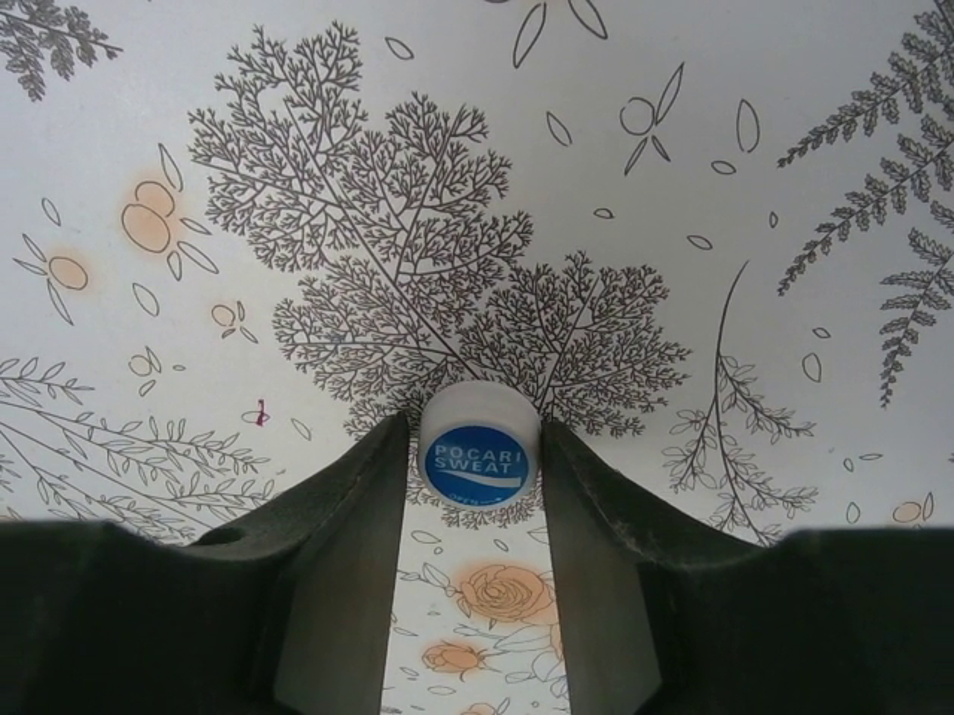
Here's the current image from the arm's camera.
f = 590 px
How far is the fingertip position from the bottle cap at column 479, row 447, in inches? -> 0.6 inches
